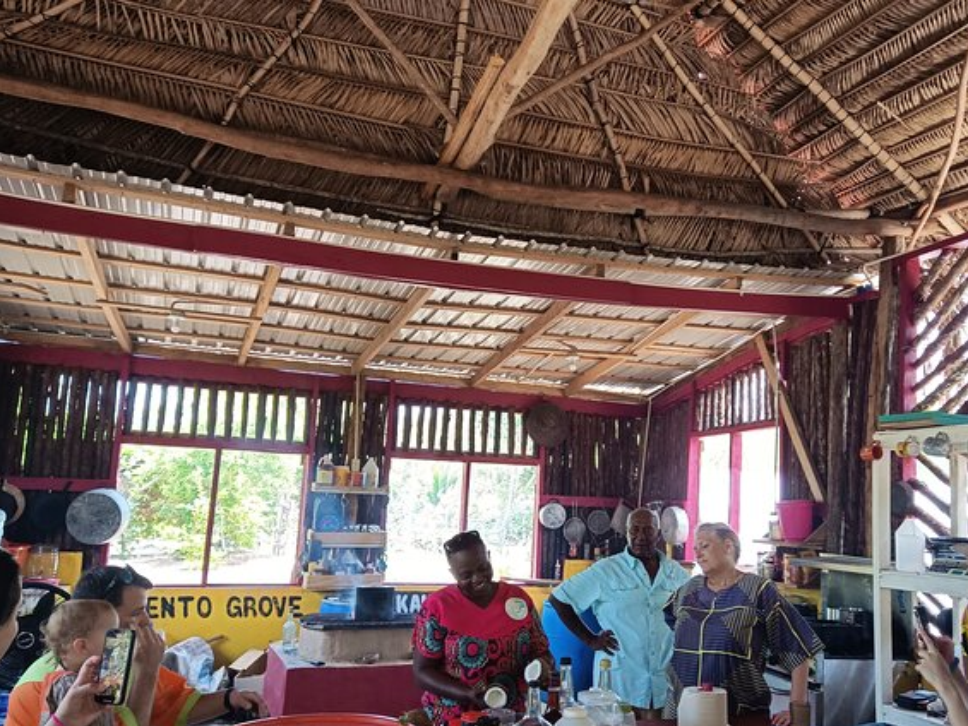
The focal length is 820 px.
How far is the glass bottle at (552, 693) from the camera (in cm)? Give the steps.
Edges: (552, 668), (552, 725)
Physical span ≈ 19.7 cm
Apparent span = 725 - 668 = 57 px
Distance from the camera = focal length · physical span / apparent span = 820 · 19.7 / 57 = 283.4 cm
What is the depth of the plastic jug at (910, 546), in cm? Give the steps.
Edges: (910, 519), (910, 572)
Physical span ≈ 25.6 cm
Apparent span = 572 - 519 = 53 px
Distance from the camera = focal length · physical span / apparent span = 820 · 25.6 / 53 = 396.1 cm
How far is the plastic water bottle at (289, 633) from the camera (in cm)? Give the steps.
Edges: (291, 615), (289, 651)
Physical span ≈ 30.7 cm
Apparent span = √((291 - 289)² + (651 - 615)²) = 36 px
Distance from the camera = focal length · physical span / apparent span = 820 · 30.7 / 36 = 699.3 cm
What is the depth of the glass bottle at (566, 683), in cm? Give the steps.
Edges: (565, 656), (567, 706)
Physical span ≈ 17.5 cm
Apparent span = √((567 - 565)² + (706 - 656)²) = 50 px
Distance from the camera = focal length · physical span / apparent span = 820 · 17.5 / 50 = 287.0 cm
